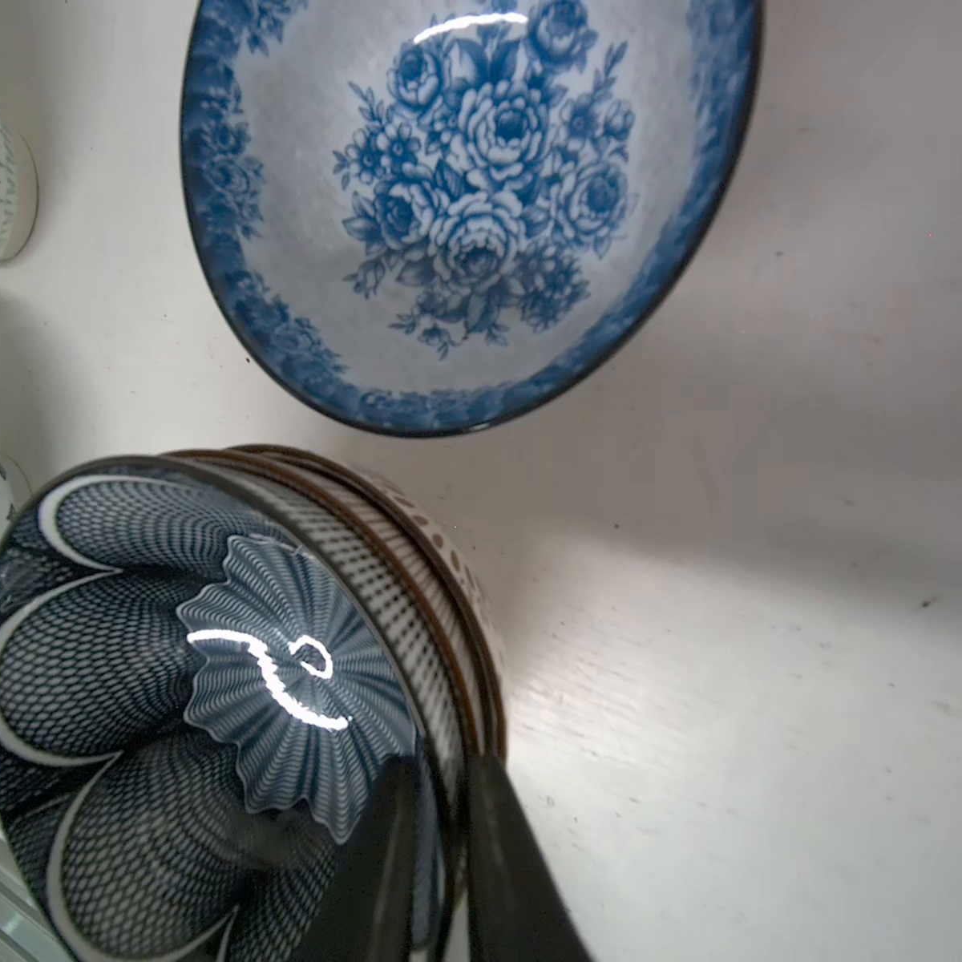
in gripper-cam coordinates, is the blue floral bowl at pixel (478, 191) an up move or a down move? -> up
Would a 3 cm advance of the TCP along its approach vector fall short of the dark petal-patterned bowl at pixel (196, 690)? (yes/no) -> yes
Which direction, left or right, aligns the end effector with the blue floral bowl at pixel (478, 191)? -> right
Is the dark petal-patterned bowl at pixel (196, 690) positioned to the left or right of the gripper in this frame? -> left
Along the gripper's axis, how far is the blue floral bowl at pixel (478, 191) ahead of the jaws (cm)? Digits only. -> 9.7
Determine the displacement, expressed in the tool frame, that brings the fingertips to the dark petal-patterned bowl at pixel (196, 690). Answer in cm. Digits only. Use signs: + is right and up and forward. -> [-6.5, -2.8, 4.6]
